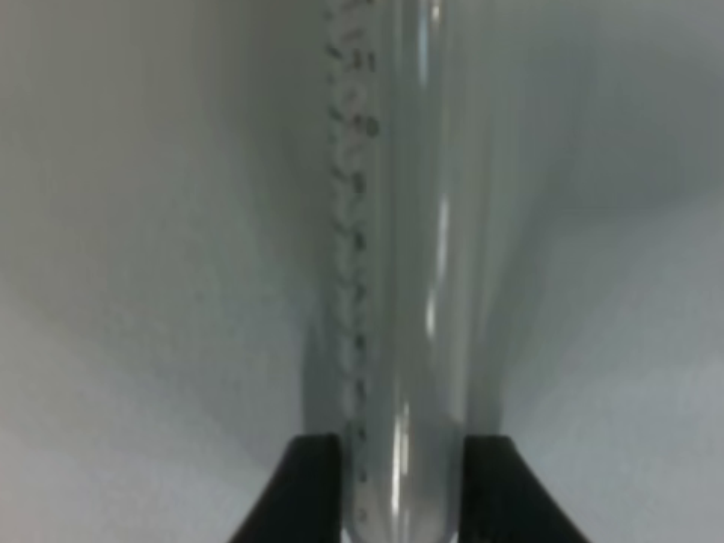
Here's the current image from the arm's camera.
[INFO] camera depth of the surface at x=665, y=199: 108mm
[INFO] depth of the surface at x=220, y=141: 109mm
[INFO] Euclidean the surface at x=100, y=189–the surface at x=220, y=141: 16mm
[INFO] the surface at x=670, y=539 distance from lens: 110mm
